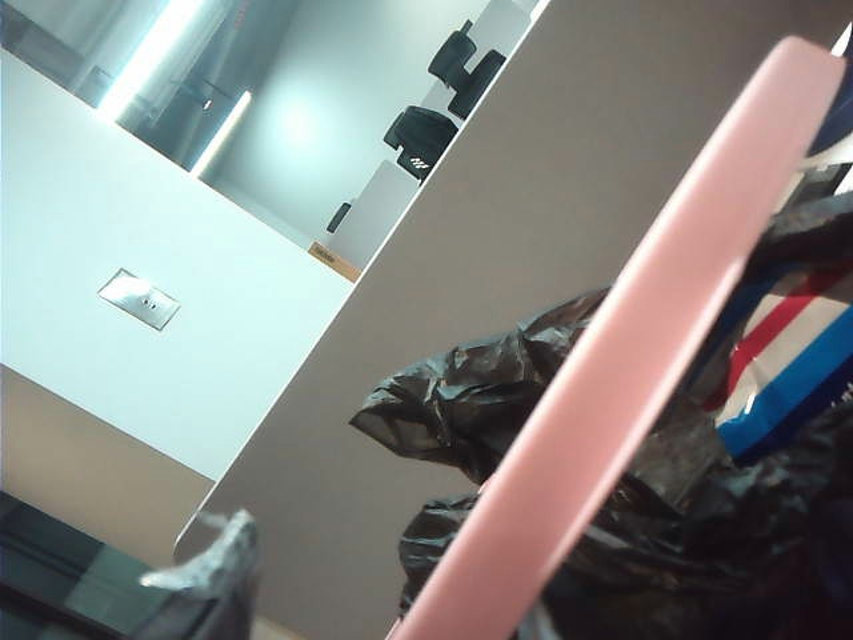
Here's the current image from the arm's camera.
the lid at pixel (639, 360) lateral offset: 35 mm right
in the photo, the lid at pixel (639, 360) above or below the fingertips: above
